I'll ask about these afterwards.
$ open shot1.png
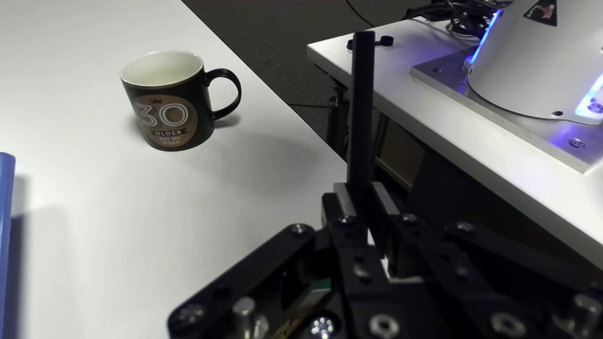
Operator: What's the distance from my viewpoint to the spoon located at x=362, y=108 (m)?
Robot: 0.164 metres
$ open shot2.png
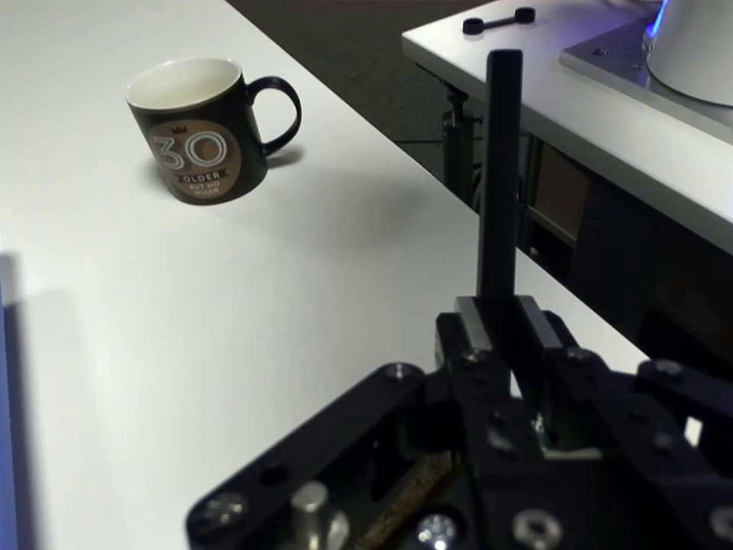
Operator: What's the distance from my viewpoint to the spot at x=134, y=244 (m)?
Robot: 0.423 metres
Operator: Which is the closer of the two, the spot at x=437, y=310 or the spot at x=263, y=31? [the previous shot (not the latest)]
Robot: the spot at x=437, y=310
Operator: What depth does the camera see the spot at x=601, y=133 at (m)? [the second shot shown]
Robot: 0.420 metres
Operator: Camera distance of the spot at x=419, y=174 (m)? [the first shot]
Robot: 0.514 metres
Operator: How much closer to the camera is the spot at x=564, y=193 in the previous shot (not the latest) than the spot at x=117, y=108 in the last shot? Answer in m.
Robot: 0.272 metres
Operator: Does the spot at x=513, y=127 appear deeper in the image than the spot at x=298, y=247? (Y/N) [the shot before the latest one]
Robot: Y
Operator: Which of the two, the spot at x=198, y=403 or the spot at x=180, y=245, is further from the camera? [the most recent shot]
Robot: the spot at x=180, y=245
